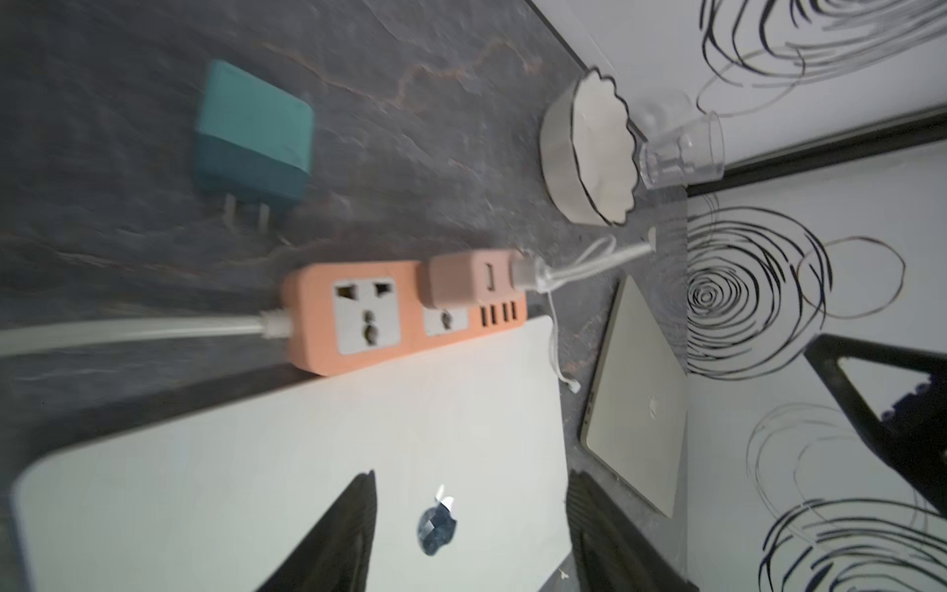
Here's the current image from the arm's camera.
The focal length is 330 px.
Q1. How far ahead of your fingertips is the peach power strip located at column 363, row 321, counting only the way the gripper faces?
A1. Approximately 81 mm.

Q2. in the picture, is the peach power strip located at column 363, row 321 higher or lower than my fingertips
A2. In the picture, the peach power strip located at column 363, row 321 appears higher than the fingertips.

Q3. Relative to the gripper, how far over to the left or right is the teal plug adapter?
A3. It's 91 mm left.

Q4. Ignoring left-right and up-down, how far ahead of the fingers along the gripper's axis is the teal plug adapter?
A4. I'd say 94 mm.

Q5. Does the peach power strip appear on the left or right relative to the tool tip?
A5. left

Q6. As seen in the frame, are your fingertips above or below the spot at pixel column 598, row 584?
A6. The fingertips appear above the spot at pixel column 598, row 584 in the frame.

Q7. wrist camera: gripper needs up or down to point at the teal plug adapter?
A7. It has to go up to point at the teal plug adapter.

